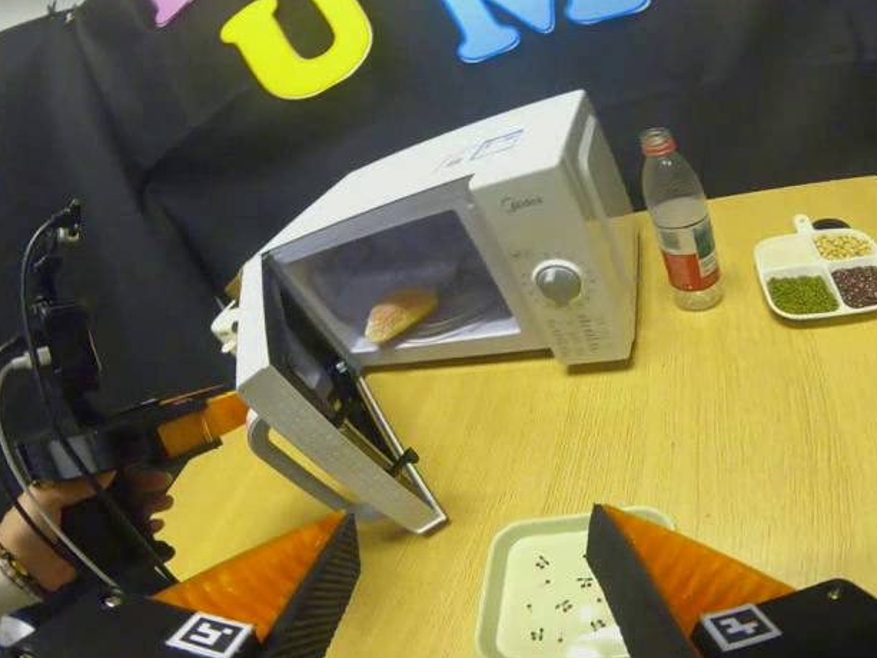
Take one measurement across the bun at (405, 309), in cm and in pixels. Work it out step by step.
Actual span ≈ 11.1 cm
Edges: (365, 333), (433, 293)
Span in pixels = sqrt((433 - 365)^2 + (333 - 293)^2) = 79 px
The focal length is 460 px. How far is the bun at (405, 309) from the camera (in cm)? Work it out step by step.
Depth = focal length * actual span / span in pixels = 460 * 11.1 / 79 = 64.6 cm
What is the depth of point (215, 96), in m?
0.76
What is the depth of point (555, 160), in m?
0.34
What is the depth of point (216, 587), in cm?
8.8
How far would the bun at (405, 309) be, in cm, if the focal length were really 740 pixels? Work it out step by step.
Depth = focal length * actual span / span in pixels = 740 * 11.1 / 79 = 104.0 cm
